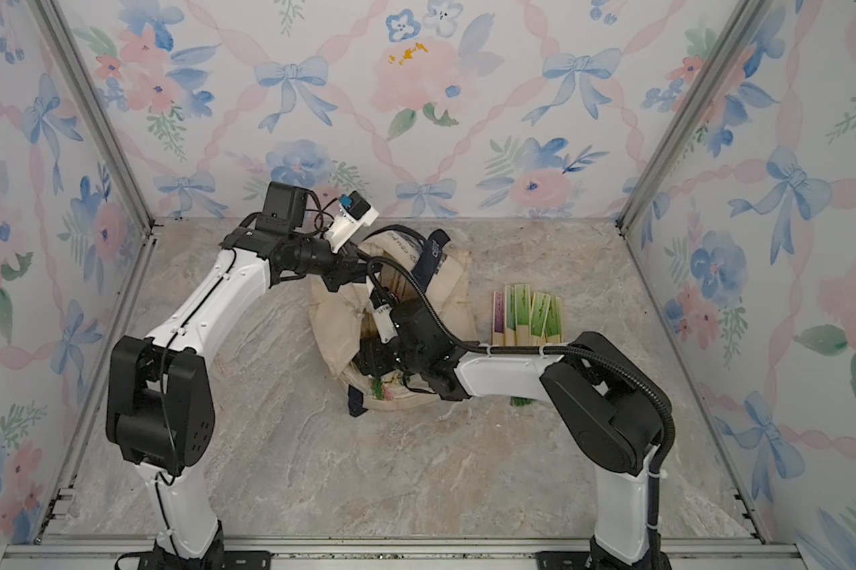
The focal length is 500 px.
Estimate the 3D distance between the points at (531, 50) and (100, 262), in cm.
97.4
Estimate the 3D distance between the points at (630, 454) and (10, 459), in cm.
87.6
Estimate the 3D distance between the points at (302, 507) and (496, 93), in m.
0.855
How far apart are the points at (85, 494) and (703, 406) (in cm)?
115.0
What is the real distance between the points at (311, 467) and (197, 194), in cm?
69.9
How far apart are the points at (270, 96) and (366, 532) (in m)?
0.829
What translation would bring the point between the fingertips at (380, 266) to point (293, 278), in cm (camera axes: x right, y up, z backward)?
-14.0, -2.0, 4.9
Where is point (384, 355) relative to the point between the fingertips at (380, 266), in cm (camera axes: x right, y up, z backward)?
0.7, -15.3, -2.7
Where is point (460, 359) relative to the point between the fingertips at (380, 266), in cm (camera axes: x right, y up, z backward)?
10.9, -13.5, 11.6
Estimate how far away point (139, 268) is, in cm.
118.2
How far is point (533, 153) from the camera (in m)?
1.129
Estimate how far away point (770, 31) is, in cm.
84.5
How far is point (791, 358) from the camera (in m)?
0.809
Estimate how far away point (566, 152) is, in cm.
113.3
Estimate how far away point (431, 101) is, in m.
1.045
